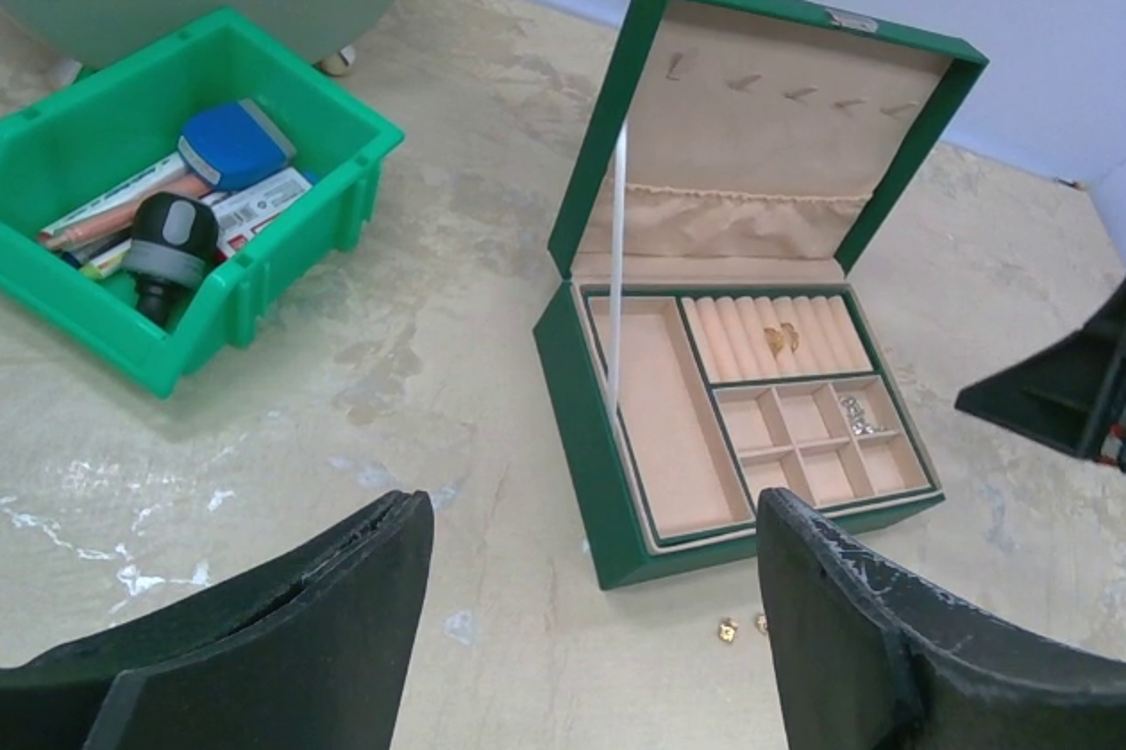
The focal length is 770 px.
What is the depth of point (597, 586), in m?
0.432
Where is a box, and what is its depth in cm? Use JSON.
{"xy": [70, 145], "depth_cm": 36.5}
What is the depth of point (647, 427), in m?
0.445
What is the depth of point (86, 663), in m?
0.067
